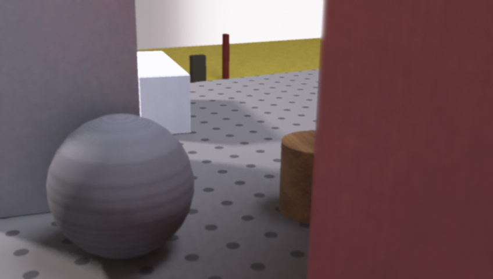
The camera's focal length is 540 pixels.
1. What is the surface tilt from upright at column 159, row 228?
14 degrees
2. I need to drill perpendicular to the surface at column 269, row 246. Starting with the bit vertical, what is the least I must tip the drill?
0 degrees
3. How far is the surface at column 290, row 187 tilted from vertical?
0 degrees
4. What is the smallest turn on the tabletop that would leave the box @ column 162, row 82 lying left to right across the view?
72 degrees
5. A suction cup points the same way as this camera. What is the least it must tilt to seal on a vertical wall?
18 degrees
